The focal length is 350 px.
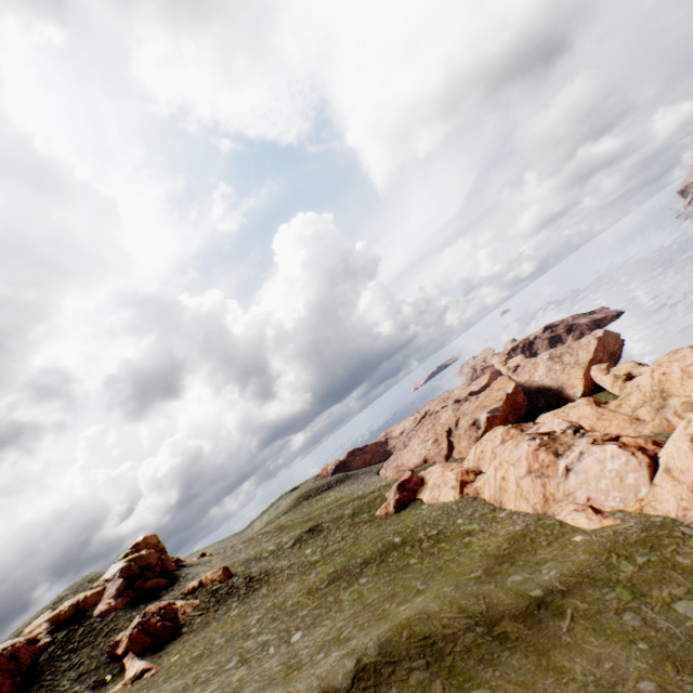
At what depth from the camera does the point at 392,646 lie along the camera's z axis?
17766 millimetres

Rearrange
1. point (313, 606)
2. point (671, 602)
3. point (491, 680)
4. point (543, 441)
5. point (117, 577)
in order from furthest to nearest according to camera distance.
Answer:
1. point (117, 577)
2. point (543, 441)
3. point (313, 606)
4. point (671, 602)
5. point (491, 680)

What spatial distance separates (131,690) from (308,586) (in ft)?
51.7

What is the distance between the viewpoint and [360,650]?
1800 cm

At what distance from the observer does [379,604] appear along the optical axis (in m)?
25.9

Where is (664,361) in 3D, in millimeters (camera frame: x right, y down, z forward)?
(43022, 1979, 46906)

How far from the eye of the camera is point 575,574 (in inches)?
803

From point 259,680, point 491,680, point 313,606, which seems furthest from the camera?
point 313,606

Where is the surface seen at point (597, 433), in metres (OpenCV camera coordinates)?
(24.12, 8.39, 33.34)

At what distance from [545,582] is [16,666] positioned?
48.6m

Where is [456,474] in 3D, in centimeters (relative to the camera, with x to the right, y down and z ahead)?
(1536, 1794, 4844)

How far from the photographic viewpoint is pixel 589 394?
72250mm

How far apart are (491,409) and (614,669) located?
6030 cm

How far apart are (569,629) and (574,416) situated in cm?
4515

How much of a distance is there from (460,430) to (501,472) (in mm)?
39102

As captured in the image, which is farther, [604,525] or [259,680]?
[604,525]

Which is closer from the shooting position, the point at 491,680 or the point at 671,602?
the point at 491,680

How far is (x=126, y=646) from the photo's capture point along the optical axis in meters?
33.5

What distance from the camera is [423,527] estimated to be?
3903 cm

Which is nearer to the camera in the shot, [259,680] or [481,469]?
[259,680]

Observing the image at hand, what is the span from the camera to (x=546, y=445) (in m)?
34.6

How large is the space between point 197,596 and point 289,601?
13.6 m

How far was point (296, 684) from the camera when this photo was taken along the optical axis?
17000 mm
